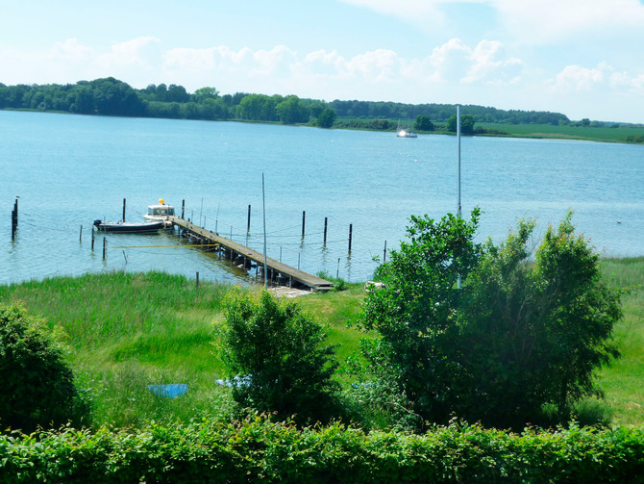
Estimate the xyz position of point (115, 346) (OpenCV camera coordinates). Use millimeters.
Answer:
(-6672, 3390, 19859)

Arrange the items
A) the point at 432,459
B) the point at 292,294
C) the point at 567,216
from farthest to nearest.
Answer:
the point at 292,294 > the point at 567,216 > the point at 432,459

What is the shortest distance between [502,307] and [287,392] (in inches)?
209

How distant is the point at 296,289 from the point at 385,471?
26445 mm

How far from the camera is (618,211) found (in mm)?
77688

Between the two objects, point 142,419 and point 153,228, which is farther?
point 153,228

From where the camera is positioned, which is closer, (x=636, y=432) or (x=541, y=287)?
(x=636, y=432)

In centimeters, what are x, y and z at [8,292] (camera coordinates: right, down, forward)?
(-1363, 217, 2666)

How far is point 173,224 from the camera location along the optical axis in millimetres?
55812

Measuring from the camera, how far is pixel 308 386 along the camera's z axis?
527 inches

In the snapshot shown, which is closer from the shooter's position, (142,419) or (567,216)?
(142,419)

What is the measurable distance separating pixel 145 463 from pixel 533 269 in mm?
9521

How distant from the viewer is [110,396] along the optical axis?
14.6 meters

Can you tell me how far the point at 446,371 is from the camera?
13781 mm

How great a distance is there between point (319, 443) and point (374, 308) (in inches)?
170

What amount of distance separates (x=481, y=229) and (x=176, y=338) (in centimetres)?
4428

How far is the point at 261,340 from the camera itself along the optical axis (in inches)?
527

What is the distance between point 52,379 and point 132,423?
1.93m

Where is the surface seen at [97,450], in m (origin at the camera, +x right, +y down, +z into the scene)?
(-3.66, 3.40, 10.01)

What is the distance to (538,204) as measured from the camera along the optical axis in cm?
7925

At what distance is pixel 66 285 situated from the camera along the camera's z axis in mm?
28500

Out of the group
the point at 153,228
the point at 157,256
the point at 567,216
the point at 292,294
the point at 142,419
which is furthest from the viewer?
the point at 153,228

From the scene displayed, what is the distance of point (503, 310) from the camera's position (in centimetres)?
1420
